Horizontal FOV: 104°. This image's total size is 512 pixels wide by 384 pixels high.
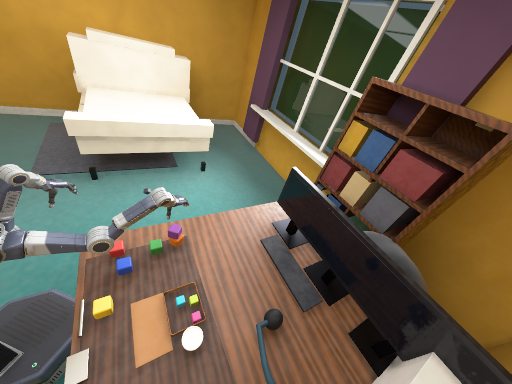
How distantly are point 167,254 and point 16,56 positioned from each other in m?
3.87

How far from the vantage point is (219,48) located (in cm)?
378.0

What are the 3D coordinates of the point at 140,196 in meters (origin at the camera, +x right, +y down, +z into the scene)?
(-1.420, 0.055, 2.442)

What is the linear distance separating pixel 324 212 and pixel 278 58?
294.8 centimetres

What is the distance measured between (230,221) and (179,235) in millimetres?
410

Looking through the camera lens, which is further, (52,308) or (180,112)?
(180,112)

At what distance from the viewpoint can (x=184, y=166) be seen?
3134mm

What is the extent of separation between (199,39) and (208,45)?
0.589 ft

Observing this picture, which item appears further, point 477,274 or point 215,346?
point 477,274

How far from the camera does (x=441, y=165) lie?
139.4cm

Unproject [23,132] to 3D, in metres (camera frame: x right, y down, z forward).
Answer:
(-3.263, -0.835, 2.789)

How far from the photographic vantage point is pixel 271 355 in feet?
3.09

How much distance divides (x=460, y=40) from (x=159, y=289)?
257.3 centimetres

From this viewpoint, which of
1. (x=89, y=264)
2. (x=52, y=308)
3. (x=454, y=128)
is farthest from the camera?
(x=454, y=128)

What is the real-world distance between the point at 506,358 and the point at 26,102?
6.09 meters

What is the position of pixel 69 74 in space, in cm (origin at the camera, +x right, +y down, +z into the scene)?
(-288.4, -181.7, 307.3)

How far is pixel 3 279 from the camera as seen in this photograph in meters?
1.49

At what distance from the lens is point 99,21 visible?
112.95 inches

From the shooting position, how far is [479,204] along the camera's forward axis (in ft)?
5.17

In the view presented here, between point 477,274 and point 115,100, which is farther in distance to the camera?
point 115,100

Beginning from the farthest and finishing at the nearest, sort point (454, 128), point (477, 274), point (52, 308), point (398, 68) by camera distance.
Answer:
1. point (398, 68)
2. point (477, 274)
3. point (454, 128)
4. point (52, 308)

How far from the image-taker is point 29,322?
1.17 metres

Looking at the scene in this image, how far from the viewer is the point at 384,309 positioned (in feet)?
3.25
